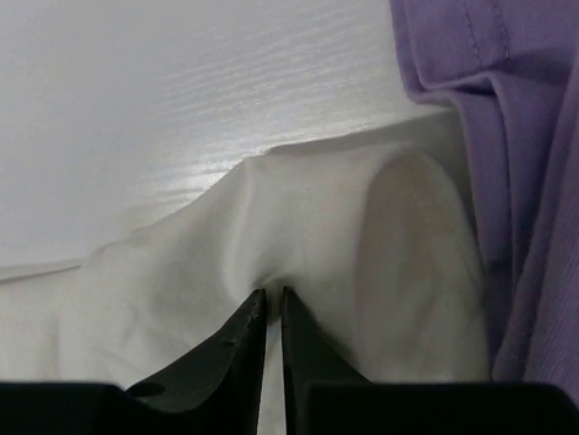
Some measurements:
distance from camera to the lavender t-shirt at (551, 132) (inches)? Answer in JSON.
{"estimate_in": 3.3}
Estimate the camera's range to pixel (170, 23). Give it in inches. Answer in JSON.
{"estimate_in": 5.7}
Is pixel (517, 297) nearer the camera than pixel (317, 121) is? Answer in JSON.
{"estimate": true}
Need to know if pixel (149, 294) is further from the camera than pixel (320, 83). Answer in JSON.
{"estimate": true}
Tell me how far into the scene pixel (571, 186) sits, measured from the camera. Give it in inches. Answer in JSON.
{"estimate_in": 3.0}
